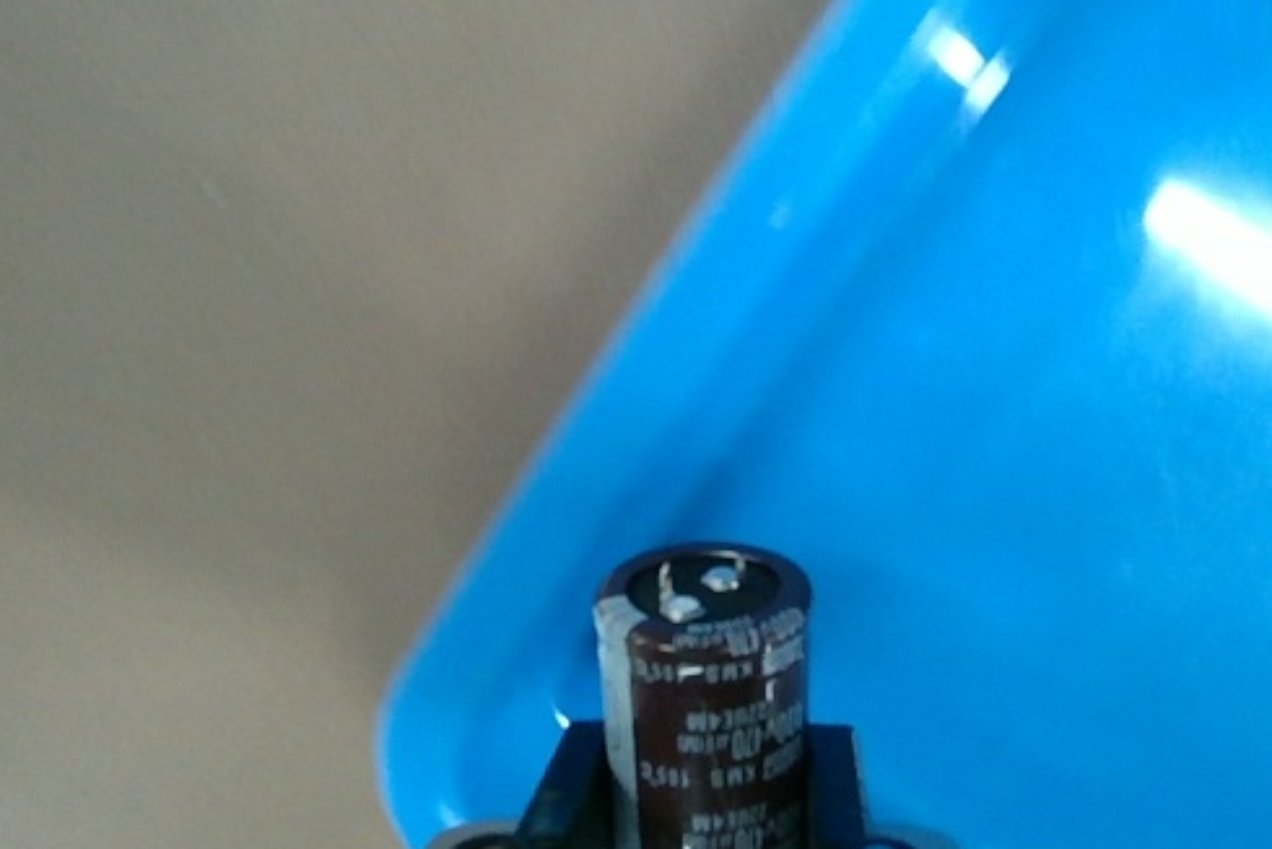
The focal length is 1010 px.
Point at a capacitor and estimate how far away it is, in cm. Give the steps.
Position in the image: (709, 728)
Opposite edges: (606, 732), (803, 732)
Span in pixels = 803 − 606 = 197 px
True span ≈ 2.8 cm
Depth = focal length × true span / span in pixels = 1010 × 2.8 / 197 = 14.4 cm
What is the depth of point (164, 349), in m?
0.189
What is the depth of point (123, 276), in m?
0.185
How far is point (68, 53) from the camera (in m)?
0.175
